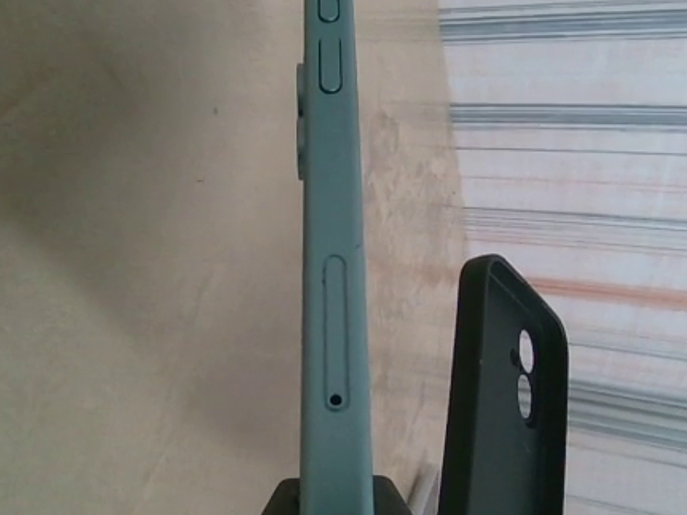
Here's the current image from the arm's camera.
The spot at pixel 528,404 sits 22 cm from the camera.
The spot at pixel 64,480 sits 14 cm from the camera.
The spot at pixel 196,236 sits 18 cm from the camera.
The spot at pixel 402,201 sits 40 cm from the camera.
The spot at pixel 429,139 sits 45 cm from the camera.
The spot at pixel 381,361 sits 40 cm from the camera.
